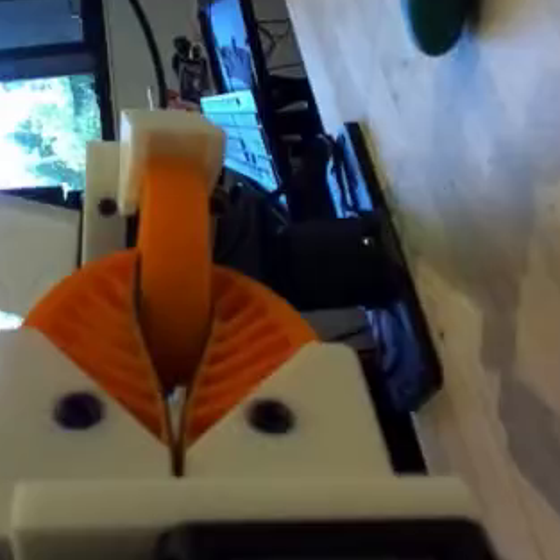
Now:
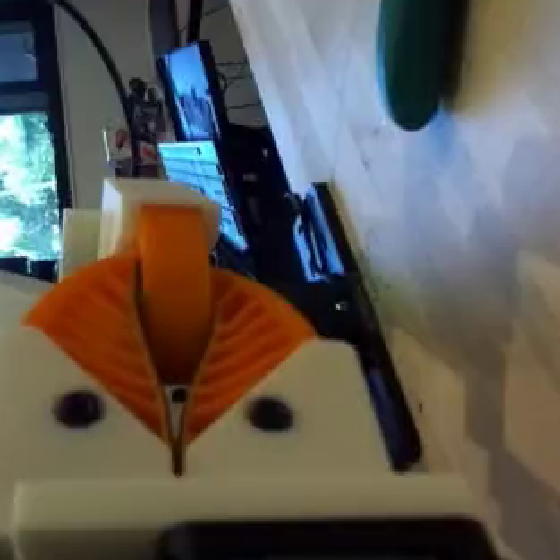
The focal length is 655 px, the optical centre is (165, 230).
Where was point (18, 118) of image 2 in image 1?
[66, 83]
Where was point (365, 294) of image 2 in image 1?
[392, 229]
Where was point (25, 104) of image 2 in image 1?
[73, 66]
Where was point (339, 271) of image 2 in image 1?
[367, 208]
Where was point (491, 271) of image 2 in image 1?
[508, 192]
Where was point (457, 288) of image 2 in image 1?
[477, 214]
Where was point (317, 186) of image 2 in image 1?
[349, 126]
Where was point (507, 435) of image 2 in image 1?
[520, 354]
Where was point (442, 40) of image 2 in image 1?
out of view
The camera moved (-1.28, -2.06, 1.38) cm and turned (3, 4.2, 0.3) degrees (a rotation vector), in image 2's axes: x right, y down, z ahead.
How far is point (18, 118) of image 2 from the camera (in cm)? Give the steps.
In image 1: (66, 83)
Lens distortion: small
Without the rotation = (66, 83) rotated by (-3, -4.2, -0.3) degrees = (17, 118)
Shift in x = 17 − 18 = -1 px, too small to triangulate
Depth by eye ≈ 313.0 cm
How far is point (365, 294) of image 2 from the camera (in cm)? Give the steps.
In image 1: (392, 229)
Lens distortion: small
Without the rotation = (392, 229) rotated by (-3, -4.2, -0.3) degrees = (340, 262)
Shift in y = 262 − 294 = -32 px
Pixels from centre = 262 − 230 = 32 px
Depth = (focal length × move down − pixels from centre × move ahead) / shift = (655 × (-2.06) − 32 × 1.38) / (-32) = (-1349.3 − 44.16) / (-32) = -1393.46 / (-32) = 43.5 cm
